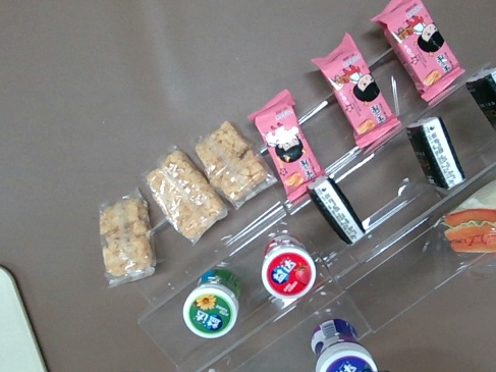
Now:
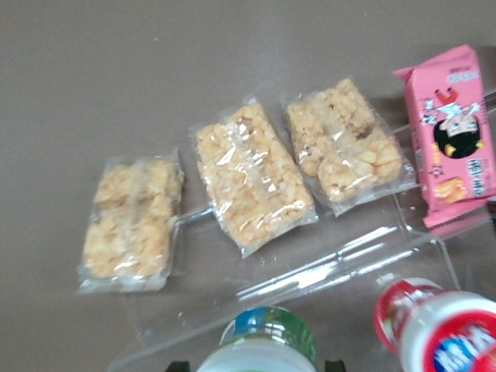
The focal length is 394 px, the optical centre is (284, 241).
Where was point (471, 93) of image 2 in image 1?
[291, 123]
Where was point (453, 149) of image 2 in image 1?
[289, 157]
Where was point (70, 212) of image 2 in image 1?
[86, 242]
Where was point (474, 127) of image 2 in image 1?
[297, 142]
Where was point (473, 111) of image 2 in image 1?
[295, 133]
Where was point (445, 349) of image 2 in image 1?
[275, 271]
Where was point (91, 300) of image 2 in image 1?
[117, 289]
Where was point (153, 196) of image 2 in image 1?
[132, 222]
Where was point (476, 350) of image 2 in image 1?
[289, 270]
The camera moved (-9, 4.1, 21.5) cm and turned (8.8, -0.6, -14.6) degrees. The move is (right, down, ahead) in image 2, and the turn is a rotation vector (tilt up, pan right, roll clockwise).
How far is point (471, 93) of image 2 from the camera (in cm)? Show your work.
Match in image 1: (291, 123)
Lens distortion: small
Corrected for the turn = (291, 123) rotated by (-8.8, 0.6, 14.6) degrees = (316, 192)
Shift in x = 316 - 471 = -155 px
Pixels from centre = 316 - 284 = 32 px
Depth = (focal length * move right - pixels from centre * move ahead) / shift = (394 * (-9) - 32 * 21.5) / (-155) = (-3546 - 688) / (-155) = -4234 / (-155) = 27.3 cm
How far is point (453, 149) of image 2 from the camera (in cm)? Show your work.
Match in image 1: (289, 157)
Lens distortion: small
Corrected for the turn = (289, 157) rotated by (-8.8, 0.6, 14.6) degrees = (306, 222)
Shift in x = 306 - 453 = -147 px
Pixels from centre = 306 - 284 = 22 px
Depth = (focal length * move right - pixels from centre * move ahead) / shift = (394 * (-9) - 22 * 21.5) / (-147) = (-3546 - 473) / (-147) = -4019 / (-147) = 27.3 cm
